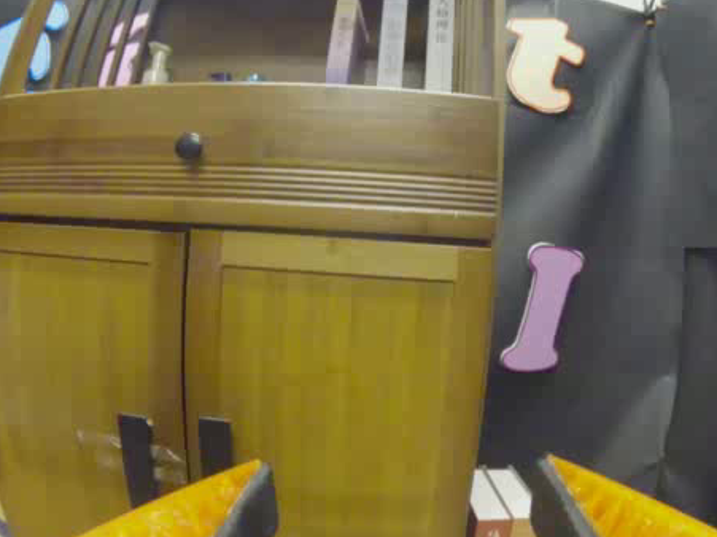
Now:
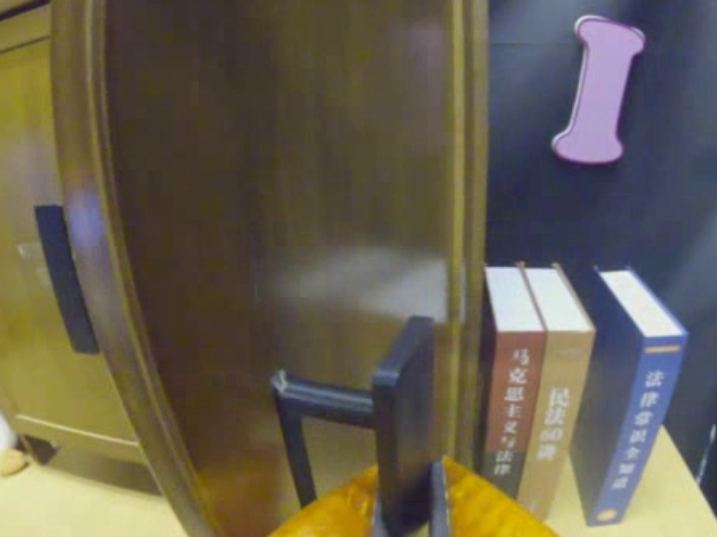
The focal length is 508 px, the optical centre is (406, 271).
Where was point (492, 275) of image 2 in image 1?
[474, 473]
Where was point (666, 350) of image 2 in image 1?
hidden
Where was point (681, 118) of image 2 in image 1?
[610, 322]
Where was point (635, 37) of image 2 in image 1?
[575, 259]
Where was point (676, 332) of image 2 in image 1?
hidden
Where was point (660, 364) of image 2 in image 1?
out of view
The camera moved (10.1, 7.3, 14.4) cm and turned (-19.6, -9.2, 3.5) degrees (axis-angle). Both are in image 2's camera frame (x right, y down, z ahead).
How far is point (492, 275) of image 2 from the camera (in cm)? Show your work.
Same point in image 1: (474, 473)
Lens distortion: too large to triangulate
Estimated depth ≈ 52.8 cm
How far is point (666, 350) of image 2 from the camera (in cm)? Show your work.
Same point in image 1: hidden, so can't triangulate
Estimated depth ≈ 37.4 cm
